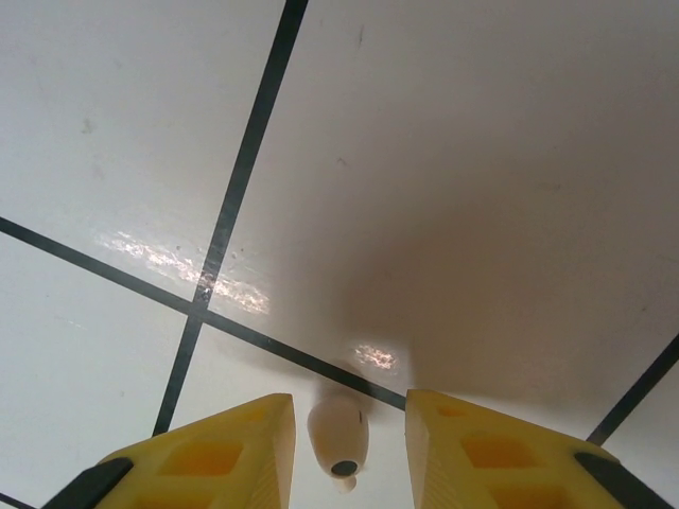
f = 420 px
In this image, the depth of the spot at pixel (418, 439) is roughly 7.8 centimeters.
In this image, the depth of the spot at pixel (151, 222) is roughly 9.6 centimeters.
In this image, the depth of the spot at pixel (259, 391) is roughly 10.9 centimeters.
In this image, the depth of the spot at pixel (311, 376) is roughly 10.5 centimeters.
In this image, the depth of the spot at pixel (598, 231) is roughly 8.3 centimeters.
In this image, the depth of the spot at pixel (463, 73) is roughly 7.7 centimeters.
